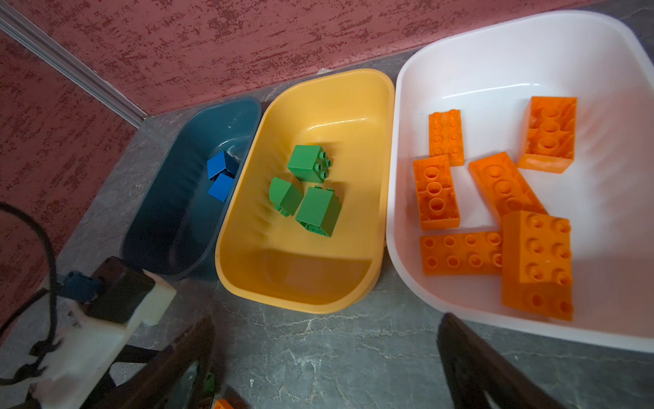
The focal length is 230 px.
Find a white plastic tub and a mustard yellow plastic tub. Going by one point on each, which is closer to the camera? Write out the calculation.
White plastic tub: pixel (496, 53), depth ≈ 22.9 cm
Mustard yellow plastic tub: pixel (300, 304), depth ≈ 17.1 cm
Depths: 17.1 < 22.9
Closer to the camera: mustard yellow plastic tub
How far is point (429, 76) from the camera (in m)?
0.252
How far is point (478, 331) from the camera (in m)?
0.178
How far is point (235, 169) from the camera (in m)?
0.358
